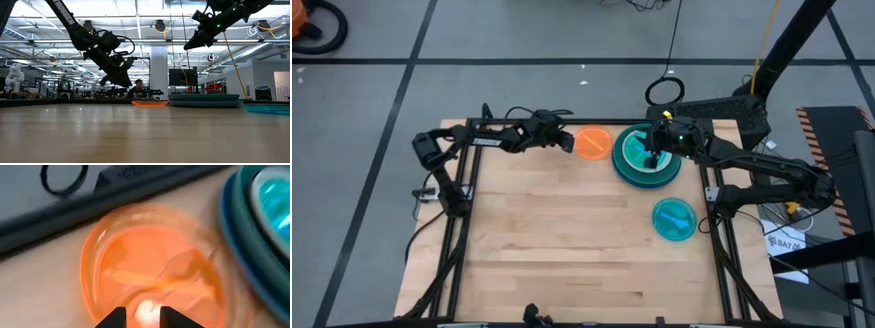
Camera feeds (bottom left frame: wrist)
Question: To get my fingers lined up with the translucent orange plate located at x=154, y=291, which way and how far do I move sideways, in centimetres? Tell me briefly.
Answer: Should be 2.0 centimetres to the right.

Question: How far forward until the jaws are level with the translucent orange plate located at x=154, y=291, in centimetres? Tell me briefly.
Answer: About 9.7 centimetres along the axis.

